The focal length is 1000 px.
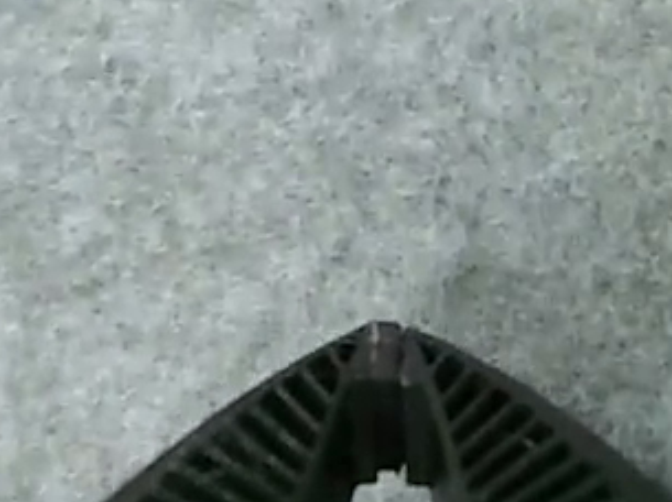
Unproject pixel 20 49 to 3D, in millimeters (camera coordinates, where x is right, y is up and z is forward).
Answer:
(-48, 31, 159)

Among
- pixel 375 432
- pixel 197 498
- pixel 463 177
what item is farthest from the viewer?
pixel 463 177

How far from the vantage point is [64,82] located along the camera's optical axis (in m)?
0.16

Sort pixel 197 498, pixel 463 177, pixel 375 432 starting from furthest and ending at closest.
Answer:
1. pixel 463 177
2. pixel 375 432
3. pixel 197 498

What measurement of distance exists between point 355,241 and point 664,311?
0.04m

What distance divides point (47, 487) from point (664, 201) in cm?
9.8

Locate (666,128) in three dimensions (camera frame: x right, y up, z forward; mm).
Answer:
(45, 16, 131)

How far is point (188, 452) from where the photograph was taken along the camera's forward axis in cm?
10.3

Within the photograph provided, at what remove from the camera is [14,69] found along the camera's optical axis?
0.522 feet

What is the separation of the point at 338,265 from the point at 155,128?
0.114 feet

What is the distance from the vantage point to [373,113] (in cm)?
14.3

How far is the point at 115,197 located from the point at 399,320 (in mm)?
47

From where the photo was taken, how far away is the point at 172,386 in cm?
15.0

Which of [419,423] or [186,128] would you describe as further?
[186,128]

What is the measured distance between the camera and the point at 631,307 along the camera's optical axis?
0.13 m

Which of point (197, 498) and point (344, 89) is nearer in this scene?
point (197, 498)

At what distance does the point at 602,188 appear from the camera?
0.13 metres

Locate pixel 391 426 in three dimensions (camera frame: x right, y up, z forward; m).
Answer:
(0.006, -0.020, 0.118)

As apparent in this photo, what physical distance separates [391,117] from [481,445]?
5.6 centimetres

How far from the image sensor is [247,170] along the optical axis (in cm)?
14.8

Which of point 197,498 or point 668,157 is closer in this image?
point 197,498

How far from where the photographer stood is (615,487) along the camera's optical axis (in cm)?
9.3

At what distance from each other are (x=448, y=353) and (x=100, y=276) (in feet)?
0.20
